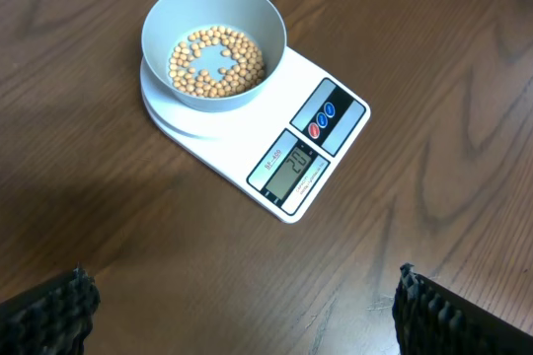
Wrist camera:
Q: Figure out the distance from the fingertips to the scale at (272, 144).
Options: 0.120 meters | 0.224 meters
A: 0.224 meters
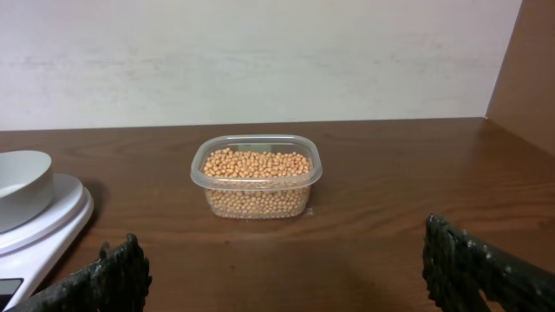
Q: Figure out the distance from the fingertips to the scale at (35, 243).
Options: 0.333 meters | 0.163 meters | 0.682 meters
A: 0.333 meters
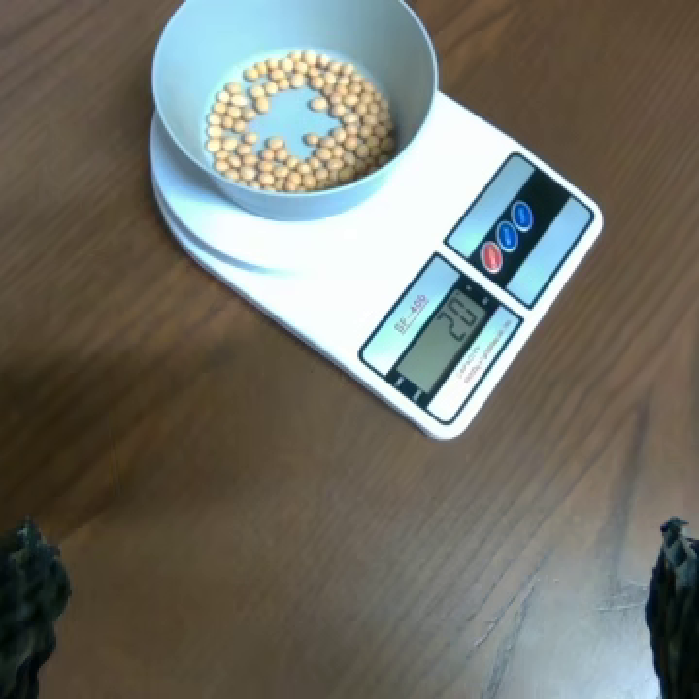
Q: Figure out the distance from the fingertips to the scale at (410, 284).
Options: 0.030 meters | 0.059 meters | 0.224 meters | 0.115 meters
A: 0.224 meters
